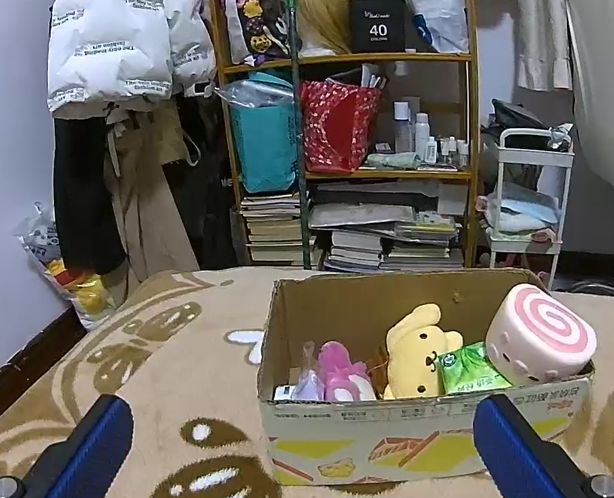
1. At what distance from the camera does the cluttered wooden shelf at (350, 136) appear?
Depth: 108.4 centimeters.
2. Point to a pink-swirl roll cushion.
(542, 342)
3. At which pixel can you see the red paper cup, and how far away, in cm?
I can't see the red paper cup here.
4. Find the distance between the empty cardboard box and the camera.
I can't tell, because I don't see any empty cardboard box.
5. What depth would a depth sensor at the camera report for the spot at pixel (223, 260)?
It's about 131.8 centimeters away.
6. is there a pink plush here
yes
